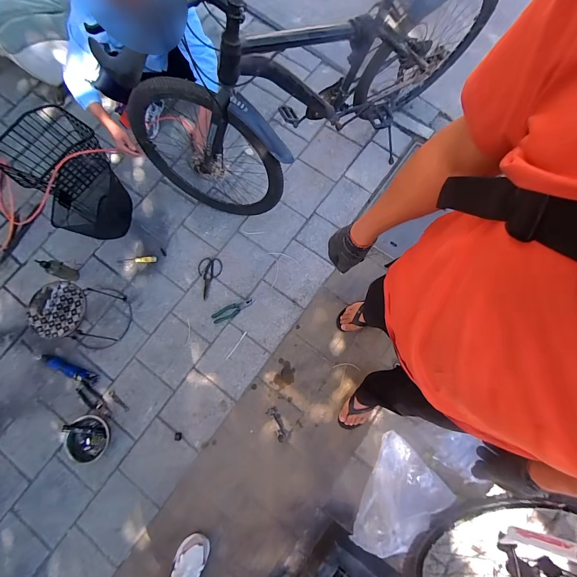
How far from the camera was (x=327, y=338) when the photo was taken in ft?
4.437

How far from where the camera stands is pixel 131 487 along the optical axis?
1.236 m

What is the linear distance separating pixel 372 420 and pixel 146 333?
41.83 inches

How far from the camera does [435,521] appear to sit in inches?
44.02

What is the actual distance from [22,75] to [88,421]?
187.0 cm

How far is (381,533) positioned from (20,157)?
2.220 metres

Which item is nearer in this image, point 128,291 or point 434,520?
point 434,520

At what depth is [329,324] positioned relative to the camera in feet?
4.473

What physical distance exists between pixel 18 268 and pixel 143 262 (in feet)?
1.974

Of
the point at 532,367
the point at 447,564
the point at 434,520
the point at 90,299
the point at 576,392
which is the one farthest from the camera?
the point at 90,299

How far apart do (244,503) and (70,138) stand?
188.2 centimetres

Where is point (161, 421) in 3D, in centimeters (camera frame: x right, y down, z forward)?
(-54.8, 57.7, 130.6)

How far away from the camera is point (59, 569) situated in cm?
119.3

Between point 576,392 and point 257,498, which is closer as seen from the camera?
point 576,392

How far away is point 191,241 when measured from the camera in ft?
4.814

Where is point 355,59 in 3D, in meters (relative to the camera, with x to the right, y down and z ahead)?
(0.244, -0.832, 1.095)

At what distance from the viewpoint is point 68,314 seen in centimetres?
112.9

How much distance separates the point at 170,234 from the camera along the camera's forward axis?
1.460m

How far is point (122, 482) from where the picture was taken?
48.71 inches

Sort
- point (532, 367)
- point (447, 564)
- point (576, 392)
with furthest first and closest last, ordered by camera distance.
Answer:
point (447, 564), point (532, 367), point (576, 392)

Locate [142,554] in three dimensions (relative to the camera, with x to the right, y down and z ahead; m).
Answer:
(-0.572, 1.044, 1.183)

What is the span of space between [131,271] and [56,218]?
464 mm
